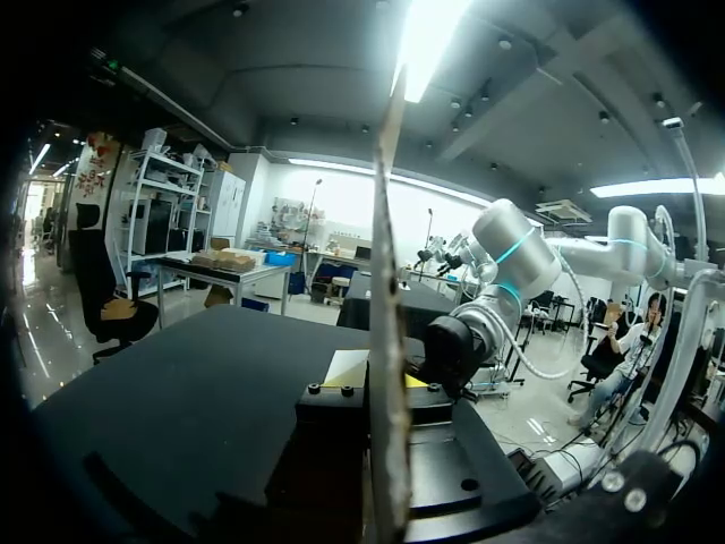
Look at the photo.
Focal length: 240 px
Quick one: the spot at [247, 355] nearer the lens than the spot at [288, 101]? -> Yes
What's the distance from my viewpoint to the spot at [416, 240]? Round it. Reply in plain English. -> About 4.7 metres.
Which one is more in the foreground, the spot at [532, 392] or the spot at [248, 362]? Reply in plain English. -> It looks like the spot at [248, 362] is nearer.
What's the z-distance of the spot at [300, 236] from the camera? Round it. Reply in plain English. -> Looks like 4.5 metres.
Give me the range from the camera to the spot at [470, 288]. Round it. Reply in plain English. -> I'd estimate 3.9 metres.
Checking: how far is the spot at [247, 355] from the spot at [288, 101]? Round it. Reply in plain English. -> Close to 4.2 metres.
